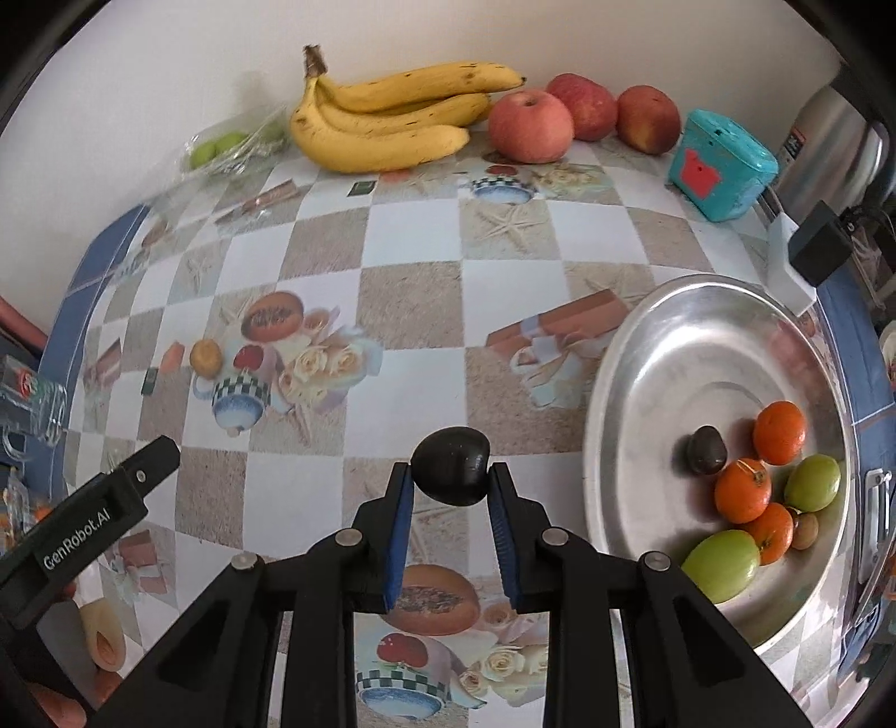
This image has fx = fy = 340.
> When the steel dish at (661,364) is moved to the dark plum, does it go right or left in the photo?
Left
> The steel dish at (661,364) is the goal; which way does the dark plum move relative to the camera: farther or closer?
Farther
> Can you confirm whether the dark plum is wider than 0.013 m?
Yes
